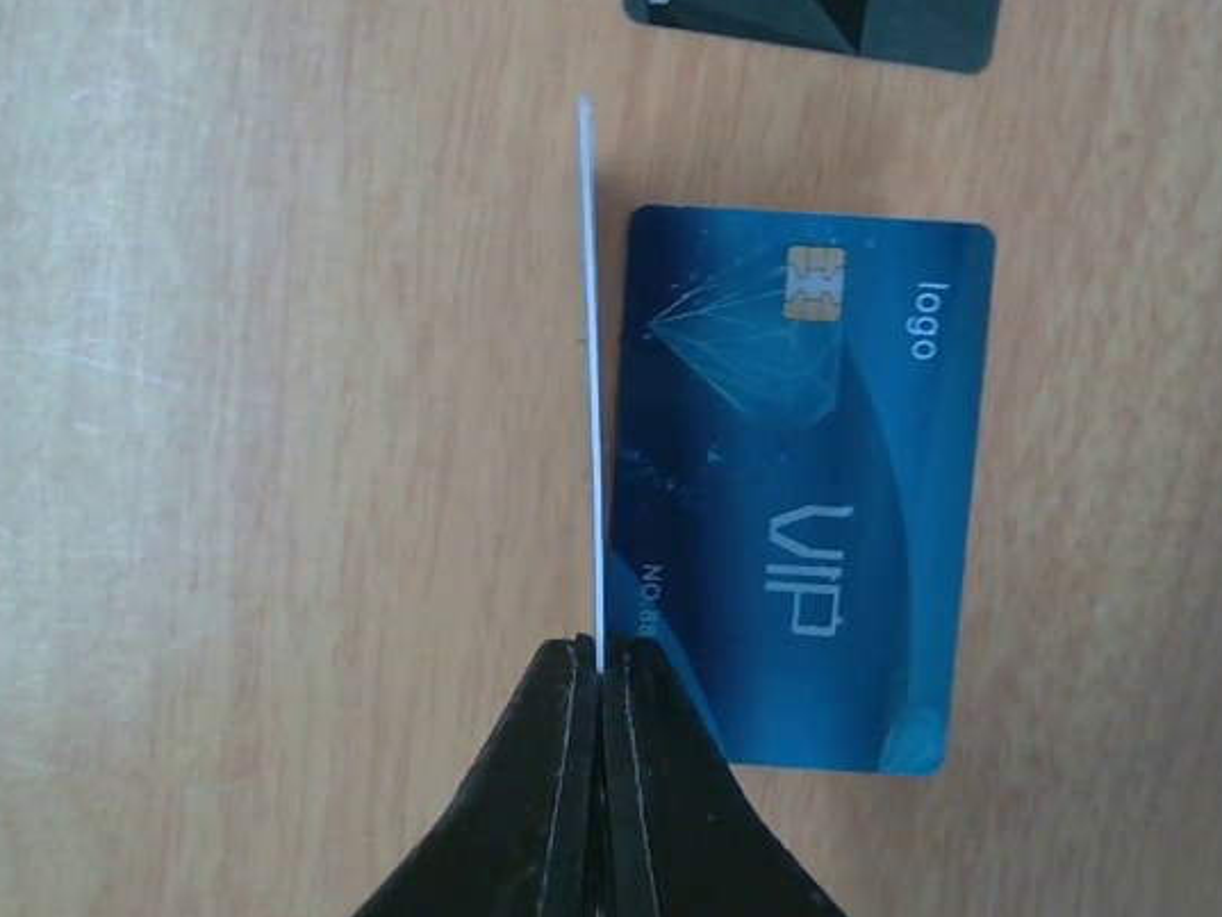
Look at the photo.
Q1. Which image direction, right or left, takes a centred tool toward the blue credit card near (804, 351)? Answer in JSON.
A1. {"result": "right"}

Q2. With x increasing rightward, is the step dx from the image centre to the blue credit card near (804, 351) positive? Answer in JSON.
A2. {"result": "yes"}

